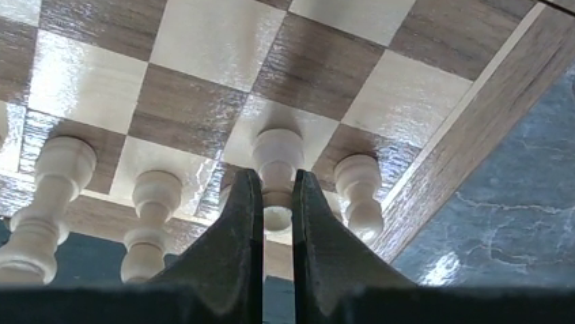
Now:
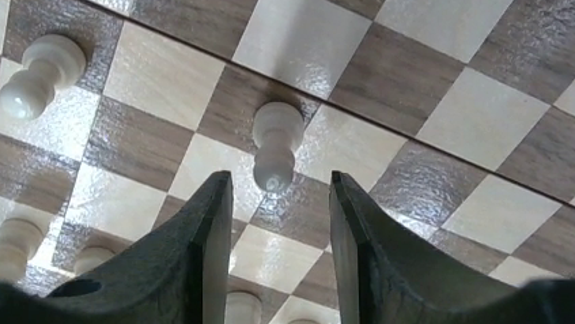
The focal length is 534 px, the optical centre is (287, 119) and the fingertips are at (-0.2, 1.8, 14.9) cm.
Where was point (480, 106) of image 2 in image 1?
out of view
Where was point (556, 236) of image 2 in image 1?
[440, 12]
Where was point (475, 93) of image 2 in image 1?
out of view
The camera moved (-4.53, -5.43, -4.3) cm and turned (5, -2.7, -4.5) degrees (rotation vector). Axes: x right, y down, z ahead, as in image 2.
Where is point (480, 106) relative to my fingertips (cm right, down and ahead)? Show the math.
In image 1: out of view, so can't triangulate
Depth ≈ 15.8 cm
Right of the camera = (x - centre x) × depth / focal length = (480 - 287) × 15.8 / 534 = 5.7 cm
Down from the camera = (y - centre y) × depth / focal length = (106 - 119) × 15.8 / 534 = -0.4 cm
Offset = (right, down, depth) - fingertips = (5.7, -0.4, 15.8) - (-0.2, 1.8, 14.9) = (5.9, -2.2, 0.9) cm
Would closing now pinch that exact spot? no
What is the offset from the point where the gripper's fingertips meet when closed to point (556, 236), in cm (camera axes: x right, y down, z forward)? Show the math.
In image 1: (440, 12)
Lens distortion: small
Corrected for the turn = (440, 12) rotated by (-5, 2.7, 4.5) degrees = (472, 72)
Disparity in y = 72 - 236 = -164 px
Pixels from centre = 72 - 119 = -47 px
Depth = (focal length × move down - pixels from centre × move ahead) / disparity = (534 × (-5.43) - (-47) × (-4.3)) / (-164) = (-2899.62 - 202.1) / (-164) = -3101.72 / (-164) = 18.9 cm
Right of the camera ≈ 9.7 cm
Down from the camera ≈ 4.2 cm
Offset = (right, down, depth) - fingertips = (9.7, 4.2, 18.9) - (-0.2, 1.8, 14.9) = (9.9, 2.4, 4.0) cm
Would closing now pinch that exact spot? no
